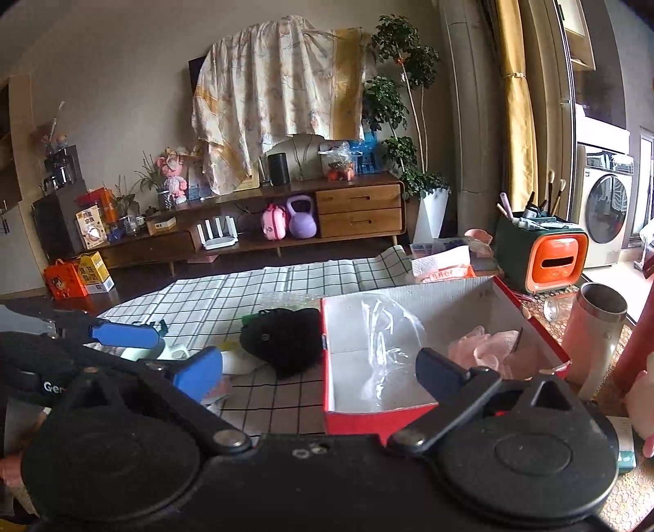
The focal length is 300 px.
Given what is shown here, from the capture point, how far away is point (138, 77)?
164.9 centimetres

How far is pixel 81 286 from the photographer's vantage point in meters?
1.932

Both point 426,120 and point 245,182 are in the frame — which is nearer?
point 426,120

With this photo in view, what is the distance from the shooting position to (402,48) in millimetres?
1391

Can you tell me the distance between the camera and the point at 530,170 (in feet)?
4.336

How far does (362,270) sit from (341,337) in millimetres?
298

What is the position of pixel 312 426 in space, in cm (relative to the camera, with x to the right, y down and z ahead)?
(-1.1, 19.5, 36.7)

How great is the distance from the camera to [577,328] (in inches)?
11.88

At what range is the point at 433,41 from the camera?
4.684 ft

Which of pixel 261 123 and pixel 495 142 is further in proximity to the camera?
pixel 261 123

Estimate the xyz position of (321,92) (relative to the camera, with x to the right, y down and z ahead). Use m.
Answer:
(-0.002, -1.187, 1.691)

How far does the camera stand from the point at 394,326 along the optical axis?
1.361ft

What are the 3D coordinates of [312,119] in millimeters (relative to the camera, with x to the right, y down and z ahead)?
(-52, -983, 1709)

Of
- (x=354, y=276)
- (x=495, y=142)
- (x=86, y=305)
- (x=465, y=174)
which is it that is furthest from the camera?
(x=86, y=305)

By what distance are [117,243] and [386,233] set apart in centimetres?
194.9

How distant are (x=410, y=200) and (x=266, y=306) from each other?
1422 mm

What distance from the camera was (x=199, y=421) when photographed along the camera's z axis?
0.196 feet

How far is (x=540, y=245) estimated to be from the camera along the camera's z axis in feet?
1.563

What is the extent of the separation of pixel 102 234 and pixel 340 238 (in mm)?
1910

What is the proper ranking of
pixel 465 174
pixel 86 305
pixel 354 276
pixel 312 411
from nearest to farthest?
pixel 312 411
pixel 354 276
pixel 465 174
pixel 86 305

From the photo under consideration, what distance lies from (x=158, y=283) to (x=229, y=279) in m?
1.539

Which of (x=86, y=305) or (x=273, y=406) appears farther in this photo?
(x=86, y=305)

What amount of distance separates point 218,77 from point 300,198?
103.3cm
